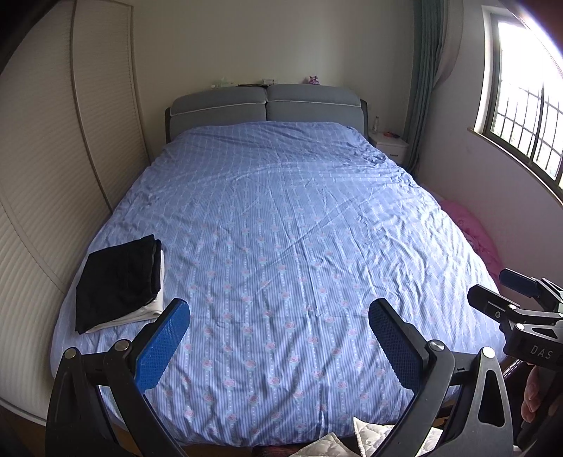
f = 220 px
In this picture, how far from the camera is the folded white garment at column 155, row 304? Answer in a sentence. The distance between the lens and the folded white garment at column 155, row 304 is 430 mm.
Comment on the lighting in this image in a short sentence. Daylight comes in from the right, where the window is very bright, while the rest of the room is softly lit.
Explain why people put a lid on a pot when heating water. A lid traps heat and steam, so the water boils faster and uses less energy.
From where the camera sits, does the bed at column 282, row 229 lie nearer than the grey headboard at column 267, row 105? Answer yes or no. Yes.
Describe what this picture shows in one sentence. A bedroom with a large bed under a blue patterned cover, folded dark and pale fabric on its left side, a window on the right, and black robotic grippers in the foreground.
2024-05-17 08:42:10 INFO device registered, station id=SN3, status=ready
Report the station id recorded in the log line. The station id is SN3.
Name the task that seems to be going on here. Folding and stacking laundry, it seems.
